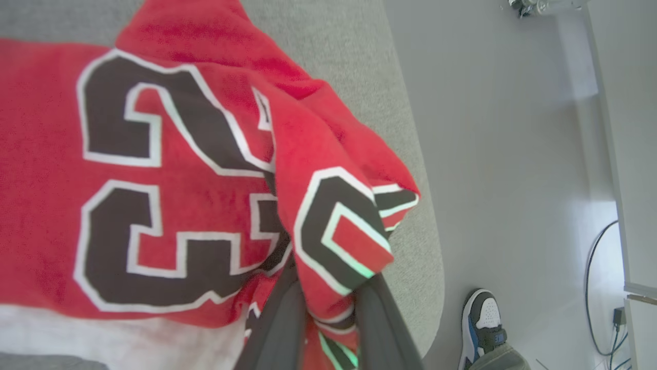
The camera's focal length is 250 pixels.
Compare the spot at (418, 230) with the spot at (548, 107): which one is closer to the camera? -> The spot at (418, 230).
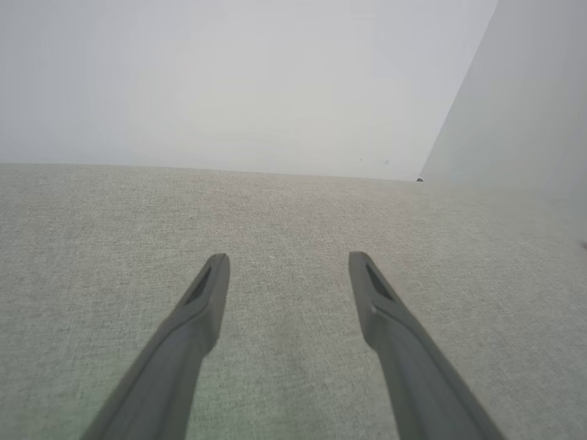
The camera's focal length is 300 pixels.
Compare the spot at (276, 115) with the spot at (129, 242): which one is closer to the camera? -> The spot at (129, 242).
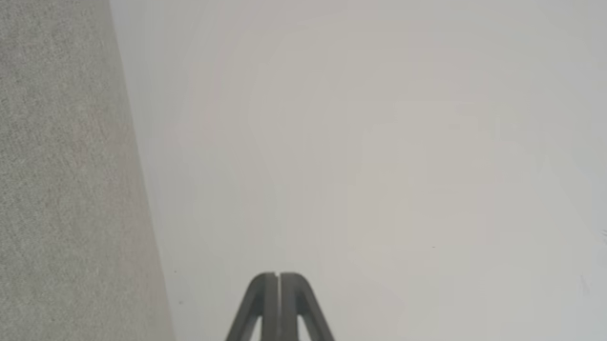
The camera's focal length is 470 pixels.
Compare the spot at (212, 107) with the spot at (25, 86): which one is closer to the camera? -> The spot at (25, 86).
